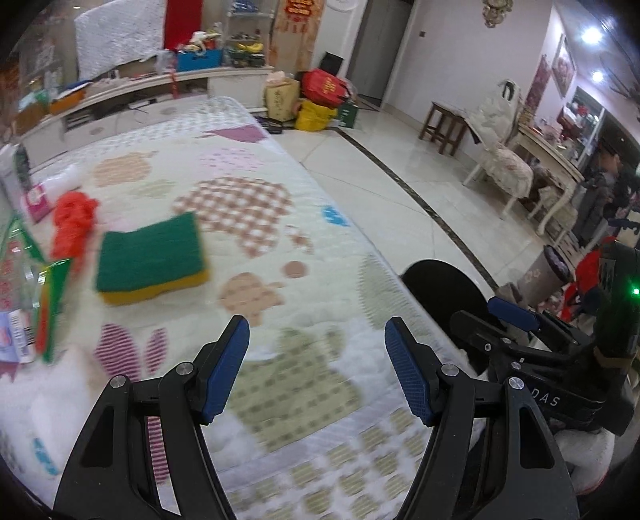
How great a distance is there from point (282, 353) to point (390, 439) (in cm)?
10.2

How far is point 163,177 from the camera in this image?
0.876 ft

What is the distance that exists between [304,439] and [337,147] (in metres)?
1.761

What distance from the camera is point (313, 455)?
122 mm

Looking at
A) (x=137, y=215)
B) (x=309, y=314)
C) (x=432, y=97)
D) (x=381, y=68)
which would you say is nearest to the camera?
(x=309, y=314)

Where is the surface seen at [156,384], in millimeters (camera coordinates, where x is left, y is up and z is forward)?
(57, -43, 66)

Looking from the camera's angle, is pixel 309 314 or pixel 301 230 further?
pixel 301 230

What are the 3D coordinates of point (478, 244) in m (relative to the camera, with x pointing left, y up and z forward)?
(-0.958, 0.104, 1.239)

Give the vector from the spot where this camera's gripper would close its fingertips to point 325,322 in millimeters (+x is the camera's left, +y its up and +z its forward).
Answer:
(-7, -12, 58)

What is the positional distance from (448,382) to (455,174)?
2.359m

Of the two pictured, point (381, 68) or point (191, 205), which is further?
point (381, 68)

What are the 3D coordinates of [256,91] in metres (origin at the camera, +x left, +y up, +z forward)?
(0.418, 1.188, 1.385)

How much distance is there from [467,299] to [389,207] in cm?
94.2

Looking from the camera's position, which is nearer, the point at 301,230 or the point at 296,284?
the point at 296,284

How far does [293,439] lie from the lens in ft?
0.418

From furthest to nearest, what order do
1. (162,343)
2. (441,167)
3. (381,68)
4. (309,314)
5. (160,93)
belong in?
(381,68)
(441,167)
(160,93)
(309,314)
(162,343)

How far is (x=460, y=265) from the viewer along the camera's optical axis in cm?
107.8

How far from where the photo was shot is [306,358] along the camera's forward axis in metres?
0.167

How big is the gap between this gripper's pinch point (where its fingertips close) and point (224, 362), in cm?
5.9

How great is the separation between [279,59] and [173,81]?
0.903m

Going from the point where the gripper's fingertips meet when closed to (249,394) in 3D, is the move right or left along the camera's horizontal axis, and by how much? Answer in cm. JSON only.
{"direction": "left", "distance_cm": 4.4}

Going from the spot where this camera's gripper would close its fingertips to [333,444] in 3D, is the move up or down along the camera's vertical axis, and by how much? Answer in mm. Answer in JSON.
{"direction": "down", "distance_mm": 84}

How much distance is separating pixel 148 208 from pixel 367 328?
260 mm

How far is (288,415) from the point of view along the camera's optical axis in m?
0.138

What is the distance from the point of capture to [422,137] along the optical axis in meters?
2.321

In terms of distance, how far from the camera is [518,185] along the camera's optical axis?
133.2cm

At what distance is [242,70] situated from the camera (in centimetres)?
118.2
